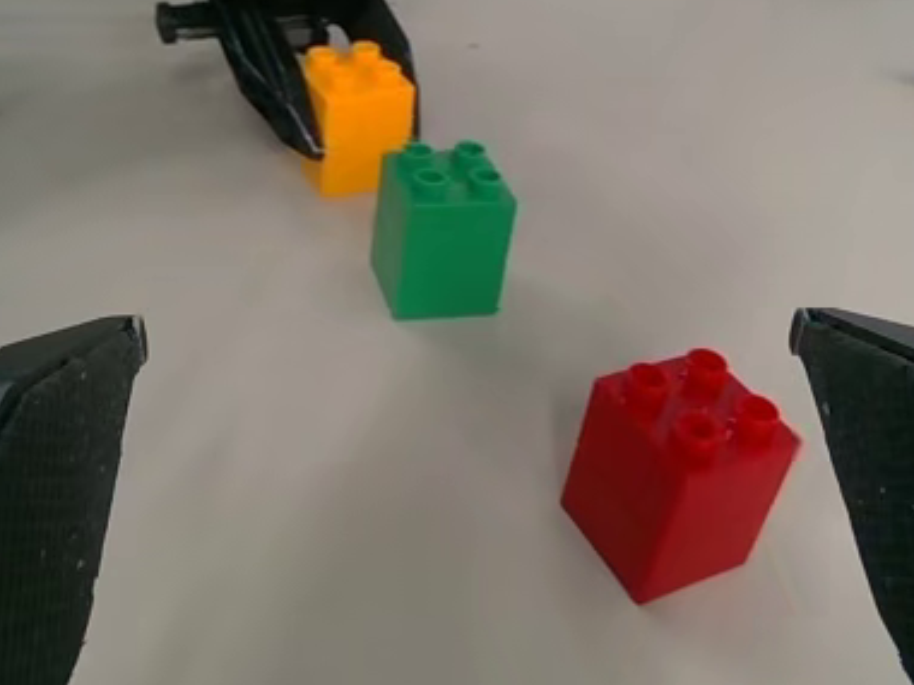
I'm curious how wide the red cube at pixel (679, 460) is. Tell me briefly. It measures about 0.049 meters.
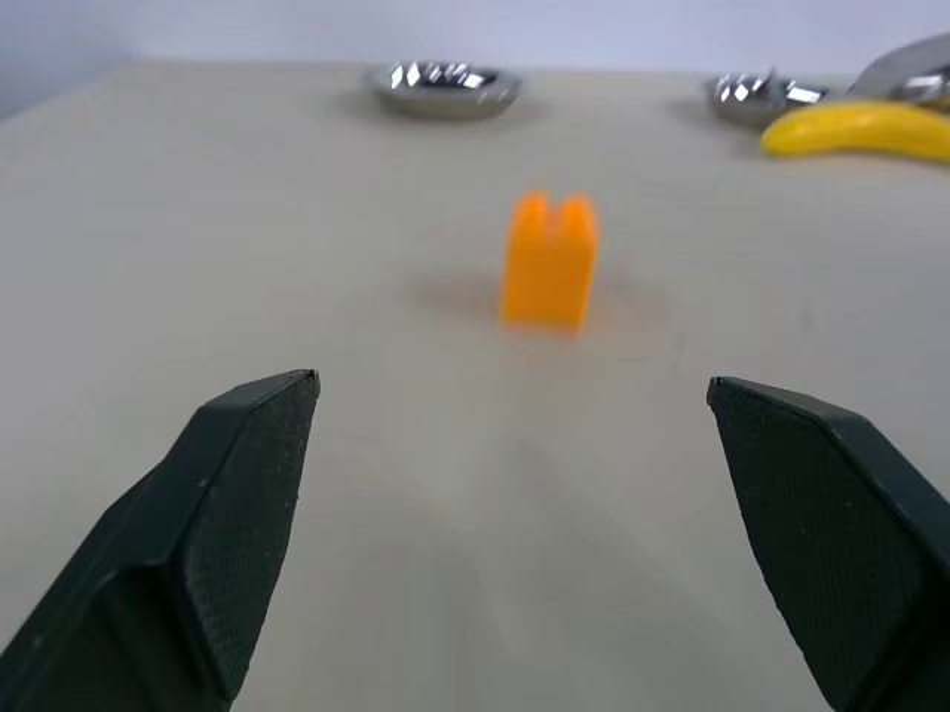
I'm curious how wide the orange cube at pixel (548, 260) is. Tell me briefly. It measures about 0.034 meters.
